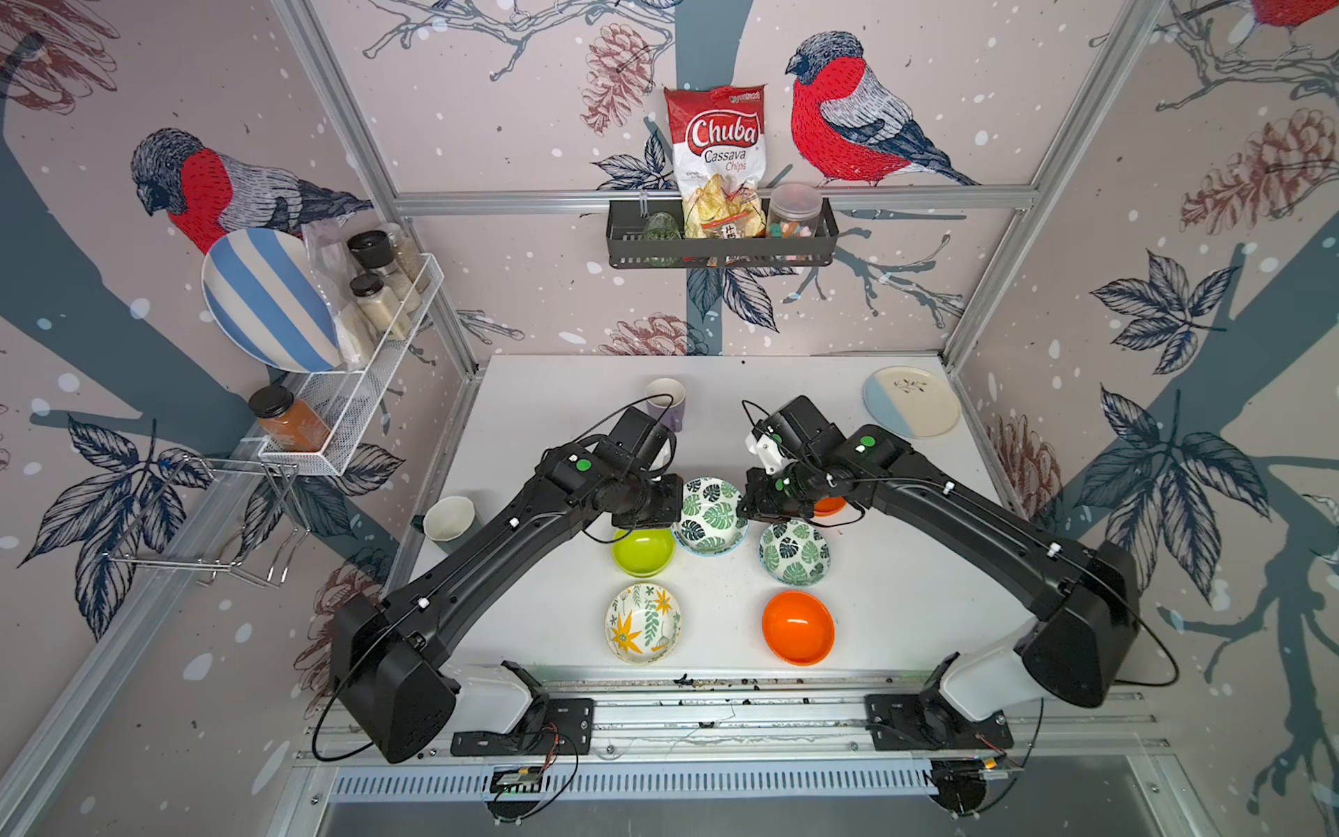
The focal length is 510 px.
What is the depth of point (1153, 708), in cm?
75.7
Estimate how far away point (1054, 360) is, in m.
0.938
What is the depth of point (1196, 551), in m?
0.685
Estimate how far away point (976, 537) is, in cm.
47.4
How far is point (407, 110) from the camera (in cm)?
84.2
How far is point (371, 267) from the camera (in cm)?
80.9
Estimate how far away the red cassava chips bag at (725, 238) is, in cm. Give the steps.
Opposite edges: (686, 238), (764, 238)
Real size ≈ 14.2 cm
Size in pixels = 764 - 686 = 78 px
Distance from the camera = focal length * real size / size in pixels = 510 * 14.2 / 78 = 92.8 cm
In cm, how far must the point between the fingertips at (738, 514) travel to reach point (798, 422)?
22.8
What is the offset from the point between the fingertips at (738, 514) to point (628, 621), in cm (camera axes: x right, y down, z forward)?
-17.6, 19.1, 6.3
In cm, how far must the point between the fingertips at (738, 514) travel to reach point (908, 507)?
29.9
